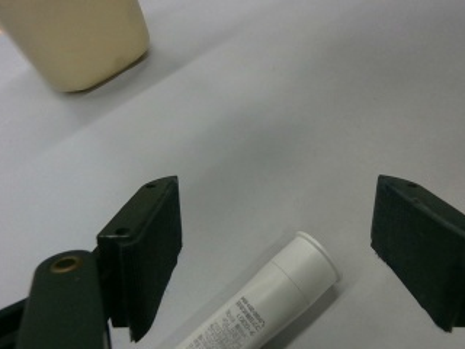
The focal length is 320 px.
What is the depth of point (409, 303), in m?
0.135
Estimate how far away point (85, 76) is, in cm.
22.0
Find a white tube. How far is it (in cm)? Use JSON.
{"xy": [263, 301], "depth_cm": 11.9}
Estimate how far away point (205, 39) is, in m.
0.262
